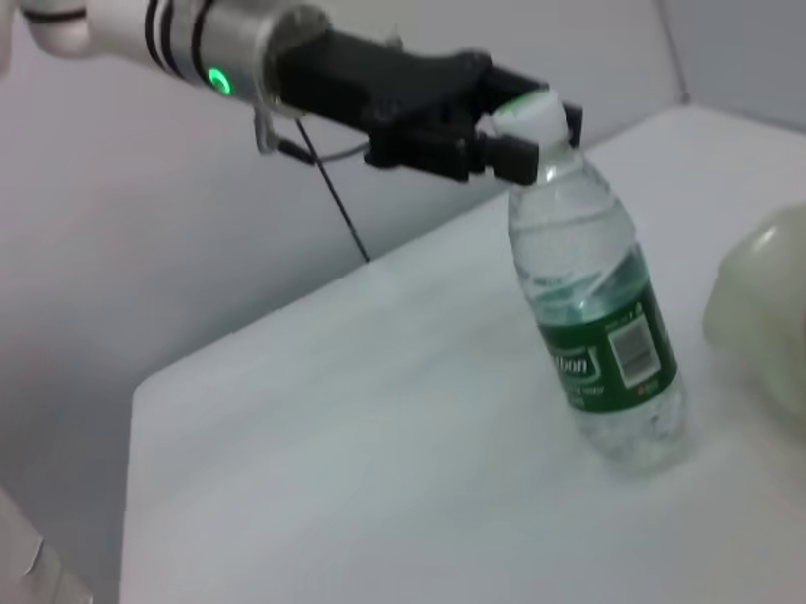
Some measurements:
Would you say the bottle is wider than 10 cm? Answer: No.
